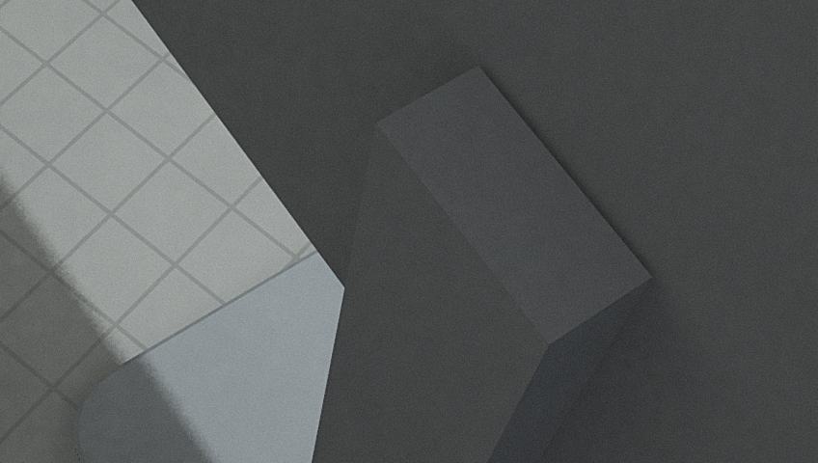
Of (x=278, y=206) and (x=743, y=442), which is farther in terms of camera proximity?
(x=278, y=206)

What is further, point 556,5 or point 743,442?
point 743,442

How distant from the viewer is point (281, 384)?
1.811ft

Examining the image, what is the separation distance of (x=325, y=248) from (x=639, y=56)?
0.683 ft

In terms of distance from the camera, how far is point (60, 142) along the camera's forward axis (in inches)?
23.50

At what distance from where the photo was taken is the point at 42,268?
0.572 meters

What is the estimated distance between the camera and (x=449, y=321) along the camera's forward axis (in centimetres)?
31.3

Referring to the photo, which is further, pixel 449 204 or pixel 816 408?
pixel 449 204

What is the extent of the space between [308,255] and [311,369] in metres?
0.048

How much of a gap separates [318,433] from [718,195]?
0.226 m

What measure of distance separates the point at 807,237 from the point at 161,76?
1.366ft

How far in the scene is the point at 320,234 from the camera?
0.445 meters

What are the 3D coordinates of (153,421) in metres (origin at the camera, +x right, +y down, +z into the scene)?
(-0.091, 0.068, 0.540)

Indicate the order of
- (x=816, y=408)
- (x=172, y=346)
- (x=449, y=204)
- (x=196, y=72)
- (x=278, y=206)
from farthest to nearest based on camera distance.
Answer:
1. (x=278, y=206)
2. (x=172, y=346)
3. (x=196, y=72)
4. (x=449, y=204)
5. (x=816, y=408)

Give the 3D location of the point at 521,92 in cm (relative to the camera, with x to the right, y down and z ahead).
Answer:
(2.2, -2.7, 29.4)

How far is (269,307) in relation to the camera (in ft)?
1.854

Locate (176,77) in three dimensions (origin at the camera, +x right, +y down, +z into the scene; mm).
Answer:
(-95, -63, 616)

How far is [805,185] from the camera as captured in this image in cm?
23.1

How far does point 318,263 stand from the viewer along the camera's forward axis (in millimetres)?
575

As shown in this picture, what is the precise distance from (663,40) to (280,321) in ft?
1.107

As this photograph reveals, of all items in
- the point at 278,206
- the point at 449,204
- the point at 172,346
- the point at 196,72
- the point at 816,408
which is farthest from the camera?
the point at 278,206

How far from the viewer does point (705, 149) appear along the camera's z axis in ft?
0.819
